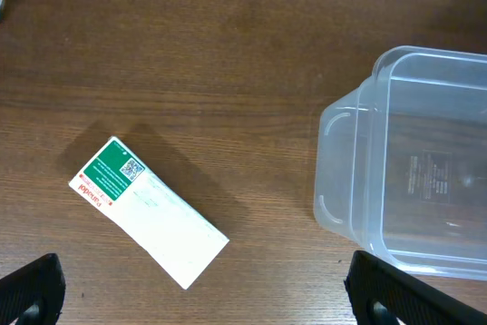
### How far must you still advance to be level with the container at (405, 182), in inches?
6.5 in

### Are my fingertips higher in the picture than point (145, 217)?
No

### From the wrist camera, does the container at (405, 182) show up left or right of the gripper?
Right

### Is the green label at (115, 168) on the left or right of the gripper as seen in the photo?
Left

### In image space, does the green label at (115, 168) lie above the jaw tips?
Yes

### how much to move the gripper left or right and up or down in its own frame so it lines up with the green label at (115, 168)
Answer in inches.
2.8 in left, 1.1 in down

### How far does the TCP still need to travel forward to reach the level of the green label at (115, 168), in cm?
12.8 cm

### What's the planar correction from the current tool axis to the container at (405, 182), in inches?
7.2 in right, 2.5 in down

